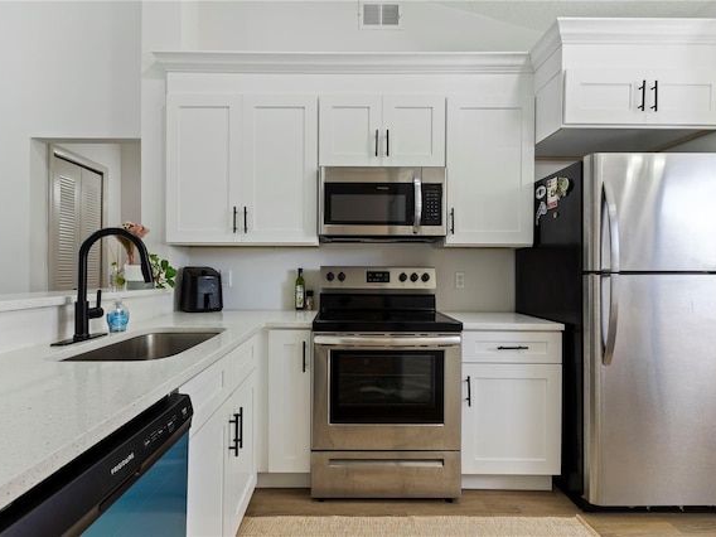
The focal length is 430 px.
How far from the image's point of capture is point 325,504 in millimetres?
2148

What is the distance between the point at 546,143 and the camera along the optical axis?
2.53 meters

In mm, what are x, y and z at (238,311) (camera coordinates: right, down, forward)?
(-745, 271, 2659)

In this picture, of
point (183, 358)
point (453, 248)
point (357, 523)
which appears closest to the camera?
point (183, 358)

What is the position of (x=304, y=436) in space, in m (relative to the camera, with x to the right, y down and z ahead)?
(-0.28, 0.87, 2.21)

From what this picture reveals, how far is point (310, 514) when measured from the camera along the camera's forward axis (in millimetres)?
2062

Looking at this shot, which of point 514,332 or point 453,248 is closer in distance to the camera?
point 514,332

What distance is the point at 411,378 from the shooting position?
7.16 ft

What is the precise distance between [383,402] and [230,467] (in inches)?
33.1

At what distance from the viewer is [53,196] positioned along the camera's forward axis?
3.19 m

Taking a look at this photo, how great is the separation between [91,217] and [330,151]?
2.87 meters

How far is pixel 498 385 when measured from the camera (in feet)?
7.34

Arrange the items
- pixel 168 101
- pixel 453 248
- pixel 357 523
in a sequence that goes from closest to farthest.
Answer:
1. pixel 357 523
2. pixel 168 101
3. pixel 453 248

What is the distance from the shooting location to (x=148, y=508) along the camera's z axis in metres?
0.88

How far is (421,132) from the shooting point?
2.50 m

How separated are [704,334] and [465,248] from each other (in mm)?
1288

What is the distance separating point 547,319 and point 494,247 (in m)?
0.58

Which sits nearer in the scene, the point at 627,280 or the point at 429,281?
the point at 627,280

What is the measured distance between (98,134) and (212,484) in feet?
8.53

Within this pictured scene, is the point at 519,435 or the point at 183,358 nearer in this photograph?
the point at 183,358

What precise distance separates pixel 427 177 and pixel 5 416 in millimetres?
2142

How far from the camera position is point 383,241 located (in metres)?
2.76

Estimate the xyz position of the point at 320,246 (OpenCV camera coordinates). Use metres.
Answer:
(-0.25, -0.15, 2.84)
